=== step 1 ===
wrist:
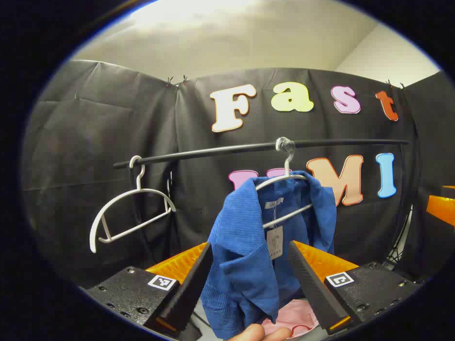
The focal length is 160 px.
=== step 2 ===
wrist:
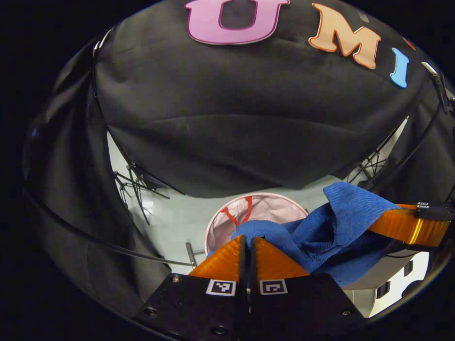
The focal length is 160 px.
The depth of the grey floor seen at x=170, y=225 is 0.95 meters.
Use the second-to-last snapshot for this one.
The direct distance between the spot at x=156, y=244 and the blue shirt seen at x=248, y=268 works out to 0.63 meters.
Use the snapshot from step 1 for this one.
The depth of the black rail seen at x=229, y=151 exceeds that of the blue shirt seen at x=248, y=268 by 0.13 meters.
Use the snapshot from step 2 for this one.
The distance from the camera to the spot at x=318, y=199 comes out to 0.97 meters.
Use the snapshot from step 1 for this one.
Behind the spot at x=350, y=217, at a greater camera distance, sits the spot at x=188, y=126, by 0.27 meters.
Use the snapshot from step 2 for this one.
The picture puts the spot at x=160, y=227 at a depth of 0.94 meters.
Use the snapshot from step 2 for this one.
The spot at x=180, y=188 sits 0.93 meters from the camera.
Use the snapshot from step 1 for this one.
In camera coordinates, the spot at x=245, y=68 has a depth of 0.78 meters.
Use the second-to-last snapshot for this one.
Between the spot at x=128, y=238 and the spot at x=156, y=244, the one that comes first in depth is the spot at x=128, y=238.
